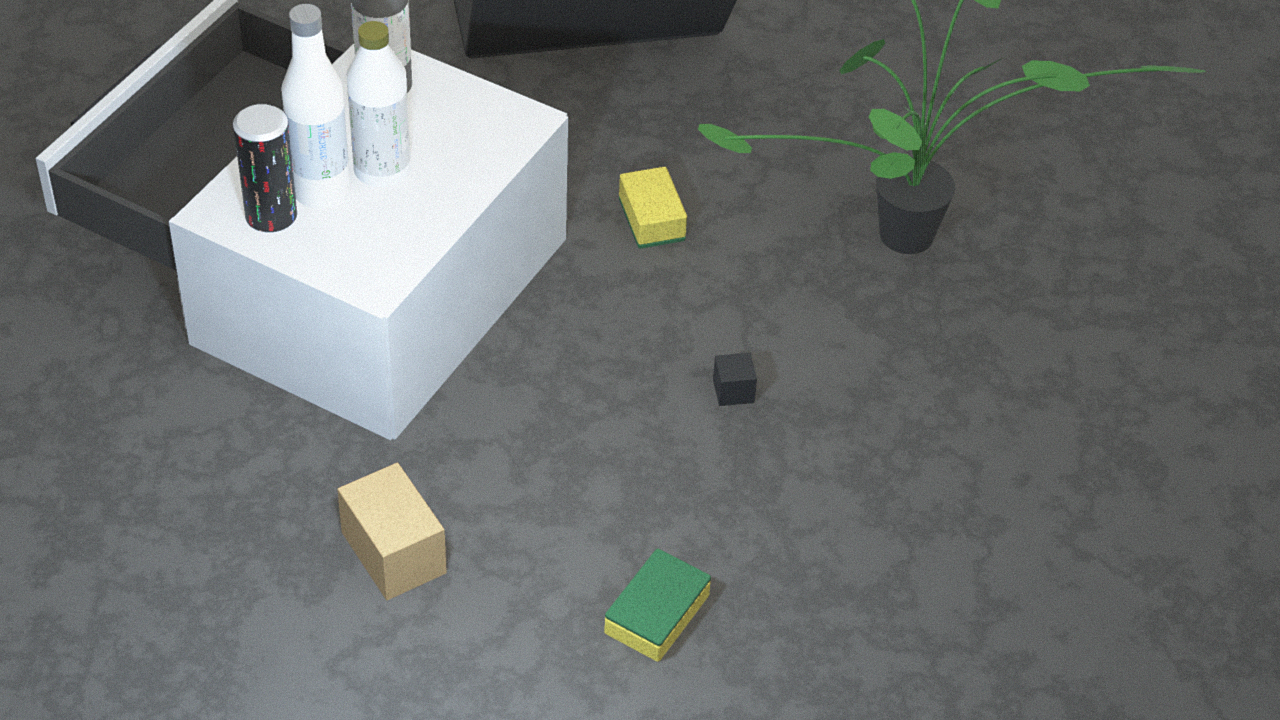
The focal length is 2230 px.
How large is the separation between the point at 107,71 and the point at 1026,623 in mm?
1295

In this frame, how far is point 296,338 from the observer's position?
2.298m

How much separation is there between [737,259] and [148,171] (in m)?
0.662

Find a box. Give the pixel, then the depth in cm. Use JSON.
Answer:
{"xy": [392, 531], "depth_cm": 216.3}

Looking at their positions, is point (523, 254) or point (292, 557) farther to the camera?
point (523, 254)

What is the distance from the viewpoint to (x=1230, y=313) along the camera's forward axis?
8.215ft

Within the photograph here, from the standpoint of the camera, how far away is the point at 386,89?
7.308ft

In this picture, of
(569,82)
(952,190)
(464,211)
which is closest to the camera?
(464,211)

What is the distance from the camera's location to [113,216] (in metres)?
2.347

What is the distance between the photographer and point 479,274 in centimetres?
236.0

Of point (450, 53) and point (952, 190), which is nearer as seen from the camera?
point (952, 190)

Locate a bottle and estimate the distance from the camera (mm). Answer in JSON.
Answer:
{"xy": [378, 110], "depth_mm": 2243}

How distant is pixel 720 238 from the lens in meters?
2.554

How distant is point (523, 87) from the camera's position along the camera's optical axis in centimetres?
271.6

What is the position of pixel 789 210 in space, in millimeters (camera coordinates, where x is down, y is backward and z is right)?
(-173, -2589, 173)

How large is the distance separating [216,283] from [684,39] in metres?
0.760

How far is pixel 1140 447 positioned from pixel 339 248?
2.842 ft

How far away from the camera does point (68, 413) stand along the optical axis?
7.684ft

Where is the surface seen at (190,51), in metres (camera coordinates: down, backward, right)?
(-0.344, -2.492, -0.502)
